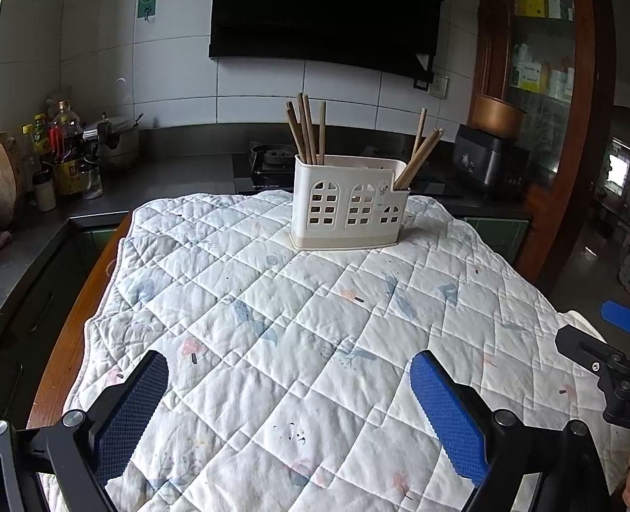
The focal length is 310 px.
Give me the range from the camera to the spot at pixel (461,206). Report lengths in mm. 897 mm
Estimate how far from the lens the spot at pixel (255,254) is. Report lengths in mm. 474 mm
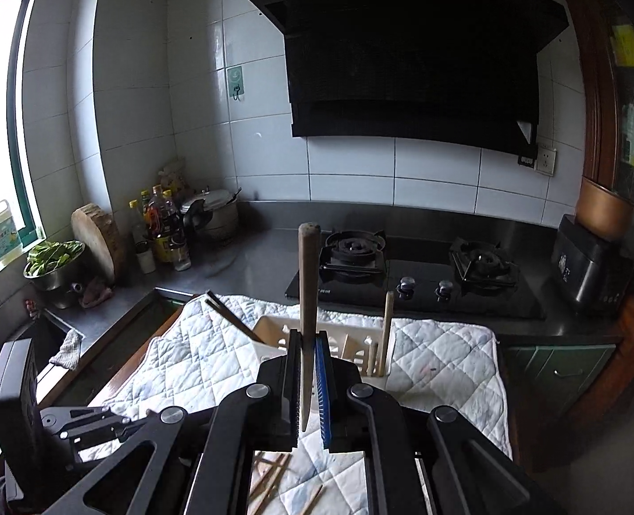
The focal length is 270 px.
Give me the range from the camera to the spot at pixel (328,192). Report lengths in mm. 1070 mm
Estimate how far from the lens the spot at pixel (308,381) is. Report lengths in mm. 129 mm
